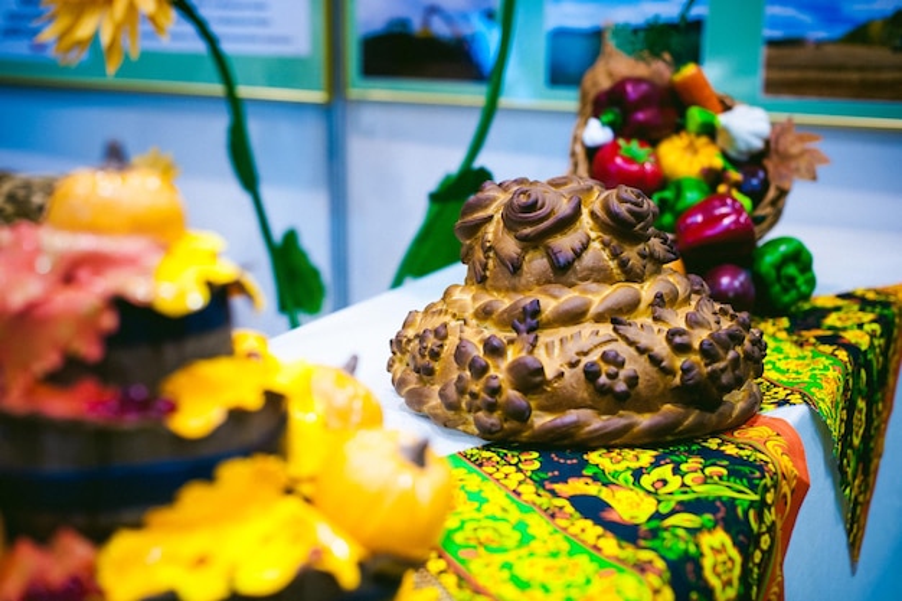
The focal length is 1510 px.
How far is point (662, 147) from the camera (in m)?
1.76
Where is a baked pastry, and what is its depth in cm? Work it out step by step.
Pixel: (575, 326)
Opposite edges: (411, 312), (762, 358)
Size in the image = sqrt((762 - 411)^2 + (358 - 312)^2) = 354 px
True size ≈ 29.8 cm
Depth = focal length * true size / size in the image = 1510 * 29.8 / 354 = 127.1 cm
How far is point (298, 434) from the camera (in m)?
0.97
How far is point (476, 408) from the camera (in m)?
1.25
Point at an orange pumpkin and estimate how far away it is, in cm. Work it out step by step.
Pixel: (388, 493)
Opposite edges: (327, 457), (443, 526)
Size in the image = sqrt((443 - 327)^2 + (526 - 457)^2) = 135 px
True size ≈ 8.5 cm
Depth = focal length * true size / size in the image = 1510 * 8.5 / 135 = 95.1 cm
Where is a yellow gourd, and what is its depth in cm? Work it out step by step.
Pixel: (121, 201)
Opposite edges: (48, 202), (180, 199)
Size in the image = sqrt((180 - 48)^2 + (202 - 199)^2) = 132 px
True size ≈ 8.1 cm
Depth = focal length * true size / size in the image = 1510 * 8.1 / 132 = 92.7 cm
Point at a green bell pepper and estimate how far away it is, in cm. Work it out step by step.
Pixel: (783, 274)
Opposite edges: (774, 313), (790, 237)
Size in the image = sqrt((790 - 774)^2 + (313 - 237)^2) = 78 px
True size ≈ 8.5 cm
Depth = focal length * true size / size in the image = 1510 * 8.5 / 78 = 164.6 cm
